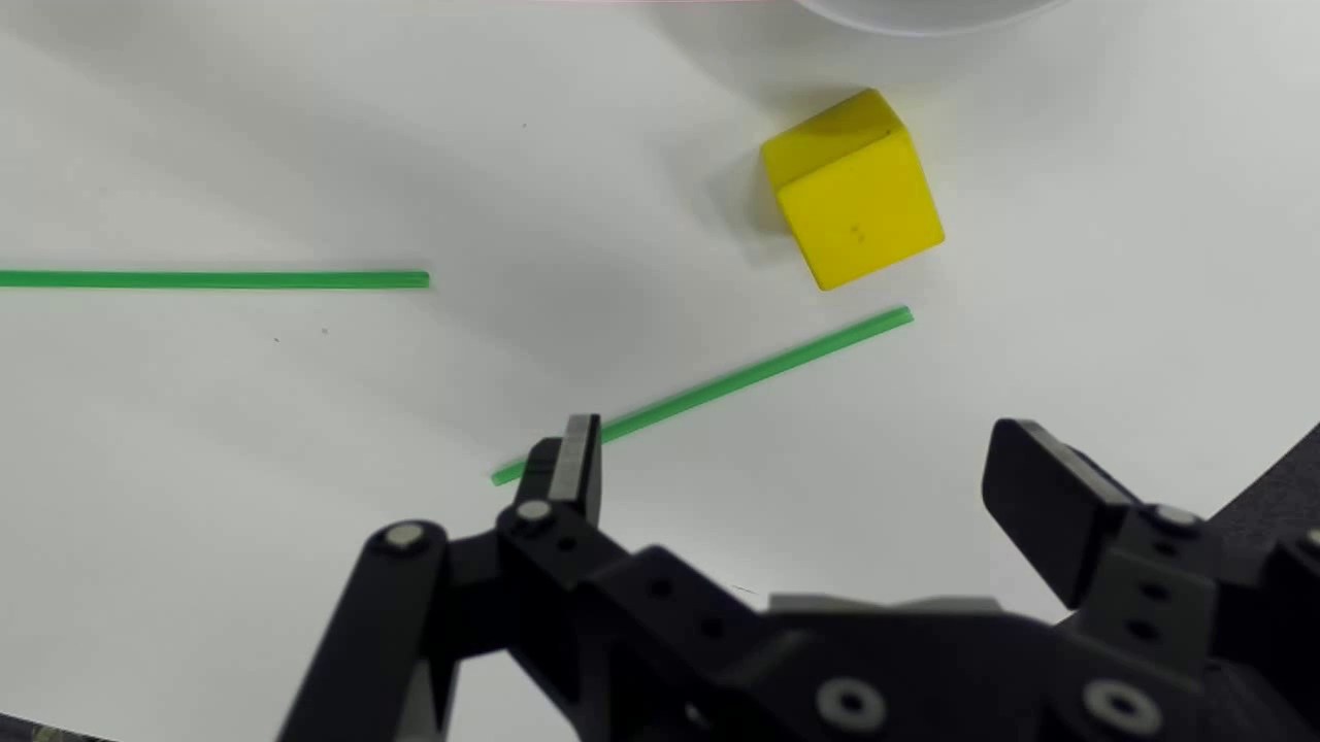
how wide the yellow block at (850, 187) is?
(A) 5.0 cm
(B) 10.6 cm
A
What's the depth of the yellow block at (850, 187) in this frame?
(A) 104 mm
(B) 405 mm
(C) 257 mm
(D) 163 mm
C
